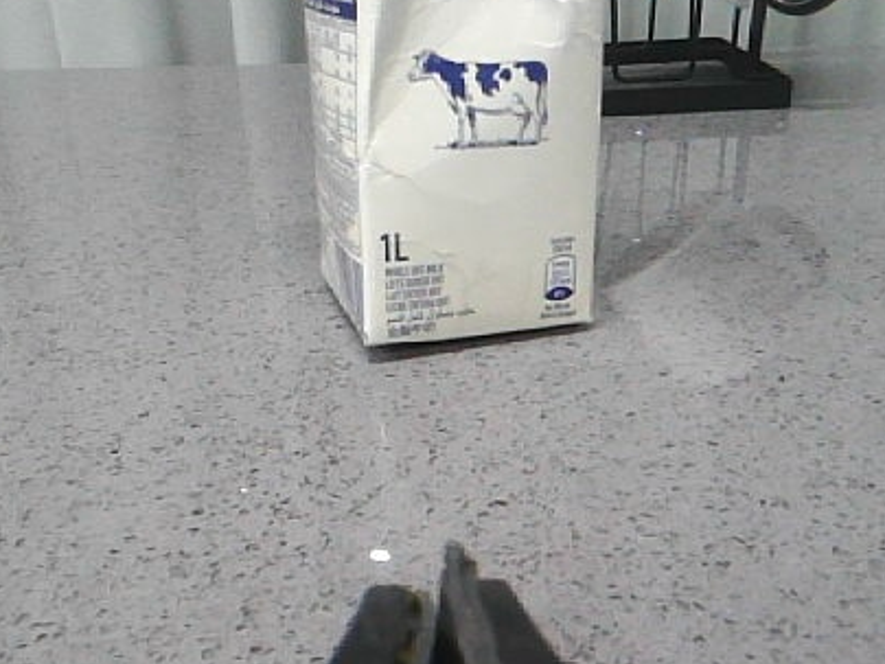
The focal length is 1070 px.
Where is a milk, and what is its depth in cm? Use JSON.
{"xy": [452, 42], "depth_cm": 28.8}
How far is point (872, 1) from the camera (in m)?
0.748
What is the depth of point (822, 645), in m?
0.210
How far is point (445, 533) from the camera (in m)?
0.246
